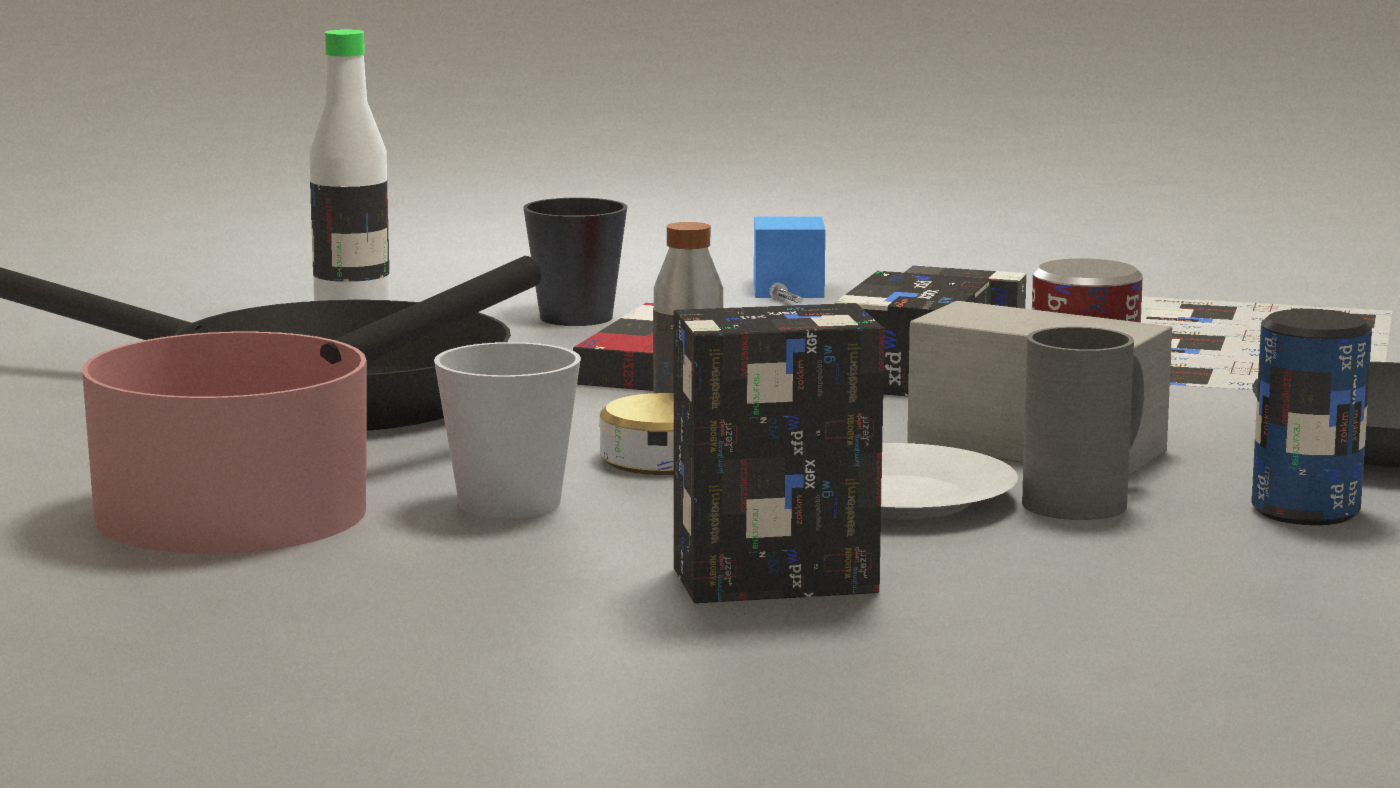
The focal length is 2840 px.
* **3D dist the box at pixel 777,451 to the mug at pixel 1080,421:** 0.24 m
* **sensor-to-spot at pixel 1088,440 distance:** 1.72 m
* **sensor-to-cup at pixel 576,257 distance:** 2.22 m
